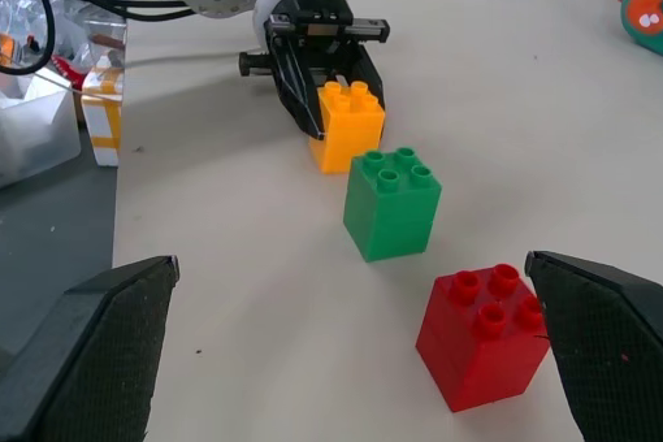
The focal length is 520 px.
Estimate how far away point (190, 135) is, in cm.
31.0
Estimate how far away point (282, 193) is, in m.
0.27
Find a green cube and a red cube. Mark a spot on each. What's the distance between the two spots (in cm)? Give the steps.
Green cube: at (393, 198), depth ≈ 21.9 cm
Red cube: at (482, 341), depth ≈ 15.8 cm
Gap in the image plane ≈ 5.2 cm
Depth gap = 21.9 - 15.8 = 6.1 cm
Total distance = √(gap in the image plane² + depth gap²) = √(5.2² + 6.1²) = 8.0 cm
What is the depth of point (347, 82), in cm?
34.2
